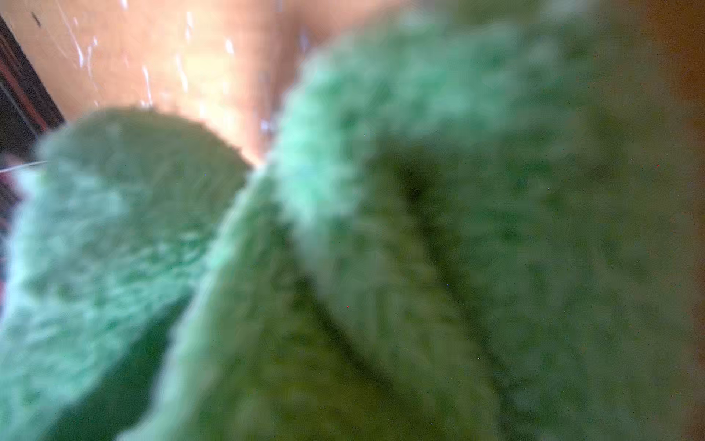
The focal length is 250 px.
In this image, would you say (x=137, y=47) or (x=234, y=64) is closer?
(x=234, y=64)

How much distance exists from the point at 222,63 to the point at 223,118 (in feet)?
0.070

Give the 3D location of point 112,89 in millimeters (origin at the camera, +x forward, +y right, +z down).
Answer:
(176, -174, -86)

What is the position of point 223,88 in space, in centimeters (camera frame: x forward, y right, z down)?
(9.4, -5.0, -4.7)

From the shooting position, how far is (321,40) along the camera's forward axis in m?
0.062

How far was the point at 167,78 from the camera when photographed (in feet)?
0.386

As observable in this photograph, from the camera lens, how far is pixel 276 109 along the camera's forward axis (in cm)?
8.2

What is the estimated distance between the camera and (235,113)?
9.7 centimetres

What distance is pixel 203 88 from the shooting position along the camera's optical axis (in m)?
0.103

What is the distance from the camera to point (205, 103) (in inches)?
4.22

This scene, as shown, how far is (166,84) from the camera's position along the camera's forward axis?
12.1cm

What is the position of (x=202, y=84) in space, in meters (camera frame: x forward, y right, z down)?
(0.102, -0.064, -0.052)

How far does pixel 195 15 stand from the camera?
0.284ft

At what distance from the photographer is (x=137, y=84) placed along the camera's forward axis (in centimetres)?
14.2

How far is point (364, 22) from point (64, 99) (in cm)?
44.6

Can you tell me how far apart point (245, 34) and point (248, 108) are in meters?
0.022

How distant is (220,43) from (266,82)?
0.024m

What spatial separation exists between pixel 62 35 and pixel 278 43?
254 millimetres
